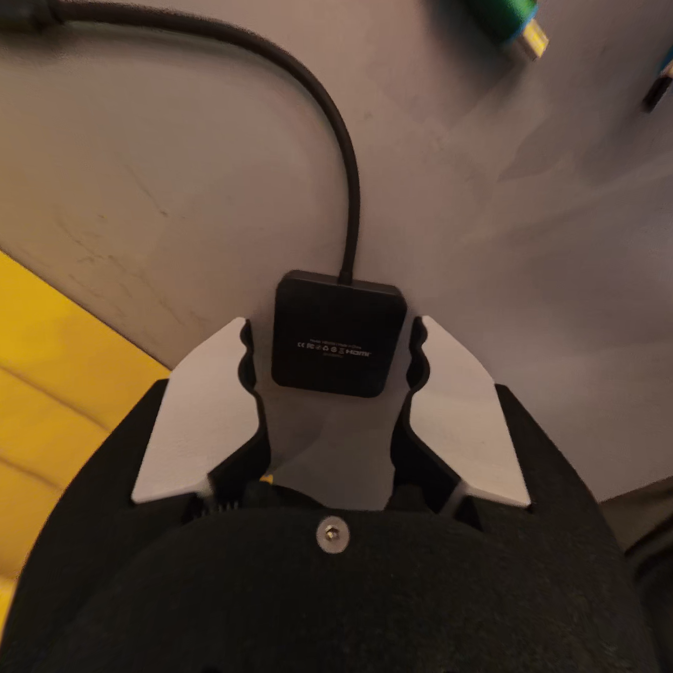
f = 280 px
(1) Estimate the camera's range to point <66, 102>. Give it in cm.
Solution: 10.6
(2) Please estimate how far point <637, 306> lies from point <531, 122>. Give it in cm.
Solution: 10.5
(3) Which of point <637, 306> or point <531, 122> is the shorter distance from the camera?
Solution: point <531, 122>
(4) ok so point <635, 406> and point <104, 340>, which one is further away from the camera in this shot
Solution: point <635, 406>
(5) how far apart point <15, 157> and point <635, 406>
Give it in cm.
Solution: 33.4
(6) Estimate depth: point <15, 157>. Give it in cm.
Solution: 11.5
(7) How far is it from point <104, 340> over to point <66, 102>? Give it in cm.
Solution: 9.8
(8) how far away is point <201, 181> from the camera in this shot
Give it in cm.
Solution: 11.8
